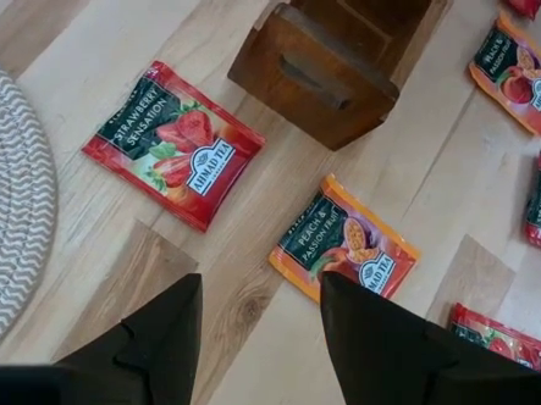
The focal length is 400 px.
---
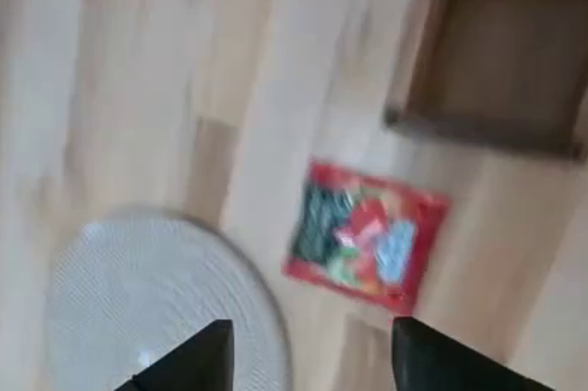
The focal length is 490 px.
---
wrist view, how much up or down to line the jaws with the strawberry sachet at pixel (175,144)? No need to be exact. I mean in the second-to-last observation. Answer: 2 cm up in the tool frame.
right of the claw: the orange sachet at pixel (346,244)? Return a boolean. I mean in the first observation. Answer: true
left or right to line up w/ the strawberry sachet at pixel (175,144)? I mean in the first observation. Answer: left
